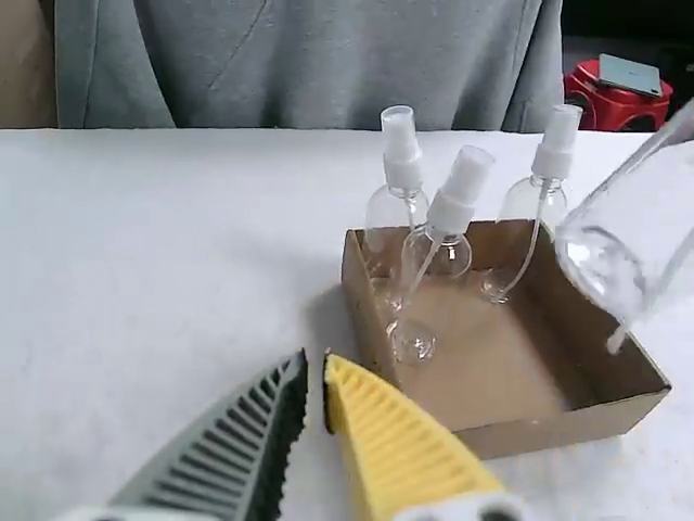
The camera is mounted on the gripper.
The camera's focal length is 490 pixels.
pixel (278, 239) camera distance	16.0 in.
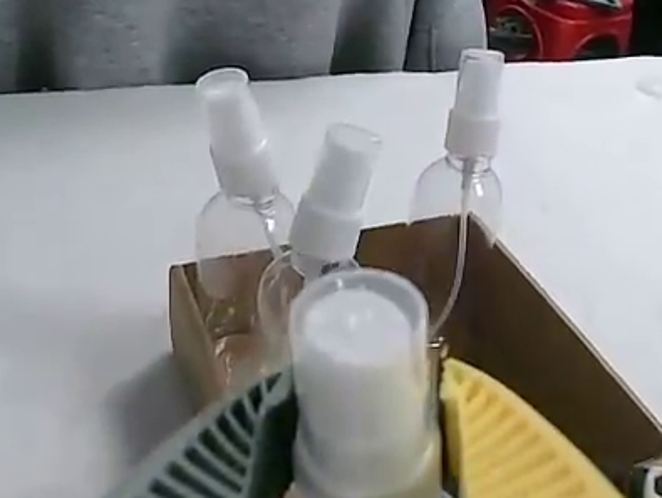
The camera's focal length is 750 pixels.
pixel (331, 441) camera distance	4.4 in.
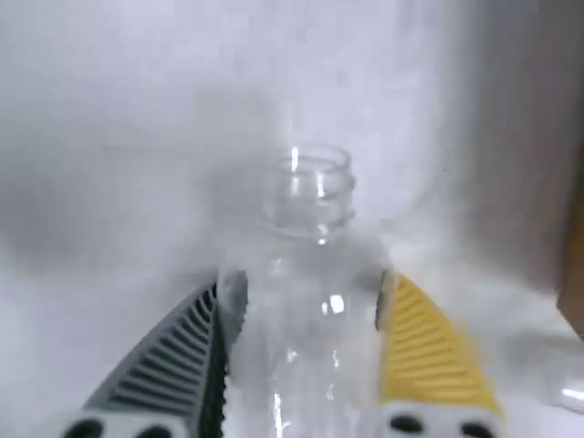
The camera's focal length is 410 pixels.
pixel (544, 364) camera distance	5.5 in.
